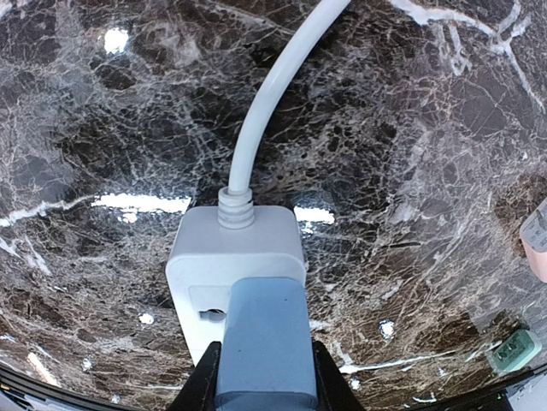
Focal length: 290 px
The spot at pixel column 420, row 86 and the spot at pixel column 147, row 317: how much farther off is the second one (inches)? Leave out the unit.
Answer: 2.3
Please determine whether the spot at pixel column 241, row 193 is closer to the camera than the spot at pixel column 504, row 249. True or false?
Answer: true
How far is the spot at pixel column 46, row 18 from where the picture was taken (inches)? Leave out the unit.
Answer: 2.9
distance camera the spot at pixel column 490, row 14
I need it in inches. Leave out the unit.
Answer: 3.0
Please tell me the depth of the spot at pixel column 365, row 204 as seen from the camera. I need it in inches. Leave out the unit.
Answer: 4.7
